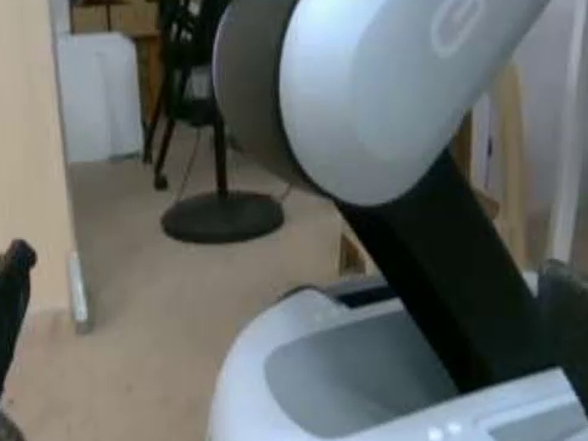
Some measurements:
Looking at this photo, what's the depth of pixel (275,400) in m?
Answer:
0.56 metres
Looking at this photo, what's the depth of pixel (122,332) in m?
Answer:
1.27 metres
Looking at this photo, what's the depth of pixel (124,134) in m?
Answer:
3.08 metres
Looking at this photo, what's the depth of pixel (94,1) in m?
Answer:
3.67 metres
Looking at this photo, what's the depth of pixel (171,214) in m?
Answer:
1.95 metres
